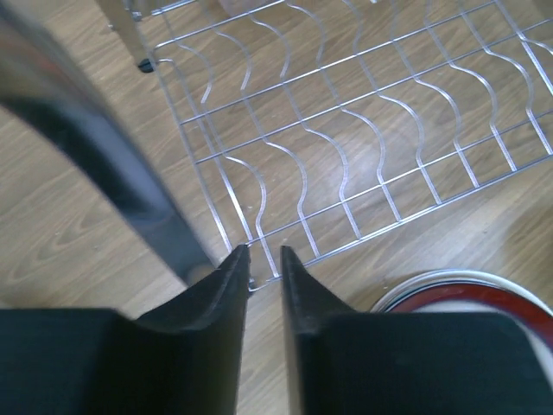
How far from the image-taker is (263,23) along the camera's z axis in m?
0.376

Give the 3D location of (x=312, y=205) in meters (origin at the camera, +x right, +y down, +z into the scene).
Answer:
(0.033, -0.006, 0.338)

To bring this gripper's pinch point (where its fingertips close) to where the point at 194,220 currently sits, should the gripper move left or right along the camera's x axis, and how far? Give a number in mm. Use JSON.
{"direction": "left", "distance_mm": 77}

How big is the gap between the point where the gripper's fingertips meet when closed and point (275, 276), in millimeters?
180

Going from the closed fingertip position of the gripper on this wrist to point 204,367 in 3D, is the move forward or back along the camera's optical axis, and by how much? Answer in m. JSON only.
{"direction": "back", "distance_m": 0.089}

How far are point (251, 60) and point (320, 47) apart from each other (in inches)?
3.05

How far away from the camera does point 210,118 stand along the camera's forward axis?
0.355m

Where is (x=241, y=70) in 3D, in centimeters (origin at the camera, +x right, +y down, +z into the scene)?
(-4.0, -15.3, 36.6)

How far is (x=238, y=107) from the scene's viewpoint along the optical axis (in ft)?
1.174

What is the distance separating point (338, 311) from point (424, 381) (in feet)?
0.165

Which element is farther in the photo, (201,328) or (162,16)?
(162,16)

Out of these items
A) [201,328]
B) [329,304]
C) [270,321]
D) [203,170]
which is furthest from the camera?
[203,170]

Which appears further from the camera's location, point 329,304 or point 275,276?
point 275,276

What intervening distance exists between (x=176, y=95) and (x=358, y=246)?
24.7 cm

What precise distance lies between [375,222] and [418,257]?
0.053m

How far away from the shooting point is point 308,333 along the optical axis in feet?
0.138

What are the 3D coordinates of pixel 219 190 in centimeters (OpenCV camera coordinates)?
(-6.0, -2.1, 34.1)

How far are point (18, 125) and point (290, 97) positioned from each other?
29.0 cm

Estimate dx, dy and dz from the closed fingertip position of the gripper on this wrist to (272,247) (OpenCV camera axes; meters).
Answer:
(0.000, 0.016, 0.181)

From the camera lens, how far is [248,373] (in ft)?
1.011

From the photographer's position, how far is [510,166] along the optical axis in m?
0.346

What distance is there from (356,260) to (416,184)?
100mm

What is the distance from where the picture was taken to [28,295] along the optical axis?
32.1 centimetres

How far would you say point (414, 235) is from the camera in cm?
33.2

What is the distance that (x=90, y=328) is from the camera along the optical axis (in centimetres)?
3.3

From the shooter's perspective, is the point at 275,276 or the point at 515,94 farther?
the point at 515,94

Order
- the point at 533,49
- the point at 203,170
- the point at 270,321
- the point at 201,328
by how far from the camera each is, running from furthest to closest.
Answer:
the point at 533,49 → the point at 203,170 → the point at 270,321 → the point at 201,328
